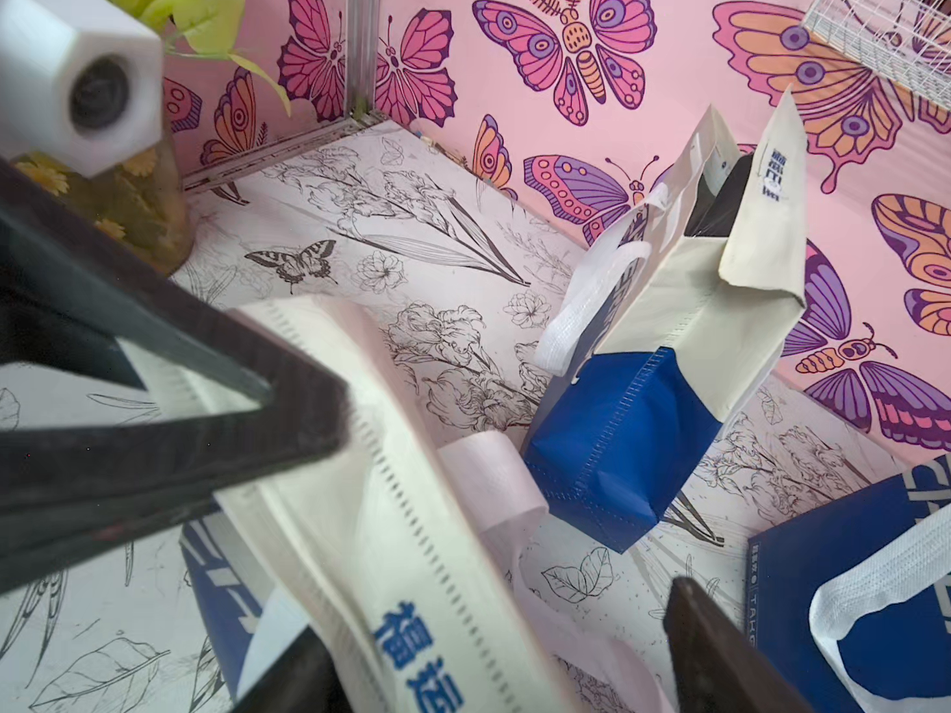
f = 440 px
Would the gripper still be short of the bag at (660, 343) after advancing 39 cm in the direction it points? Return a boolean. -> False
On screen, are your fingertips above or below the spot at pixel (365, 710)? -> Above
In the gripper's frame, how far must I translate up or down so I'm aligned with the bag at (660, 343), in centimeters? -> Down by 2.4 cm
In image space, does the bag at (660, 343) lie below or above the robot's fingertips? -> Above
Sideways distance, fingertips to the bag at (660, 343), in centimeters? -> Right by 8.5 cm
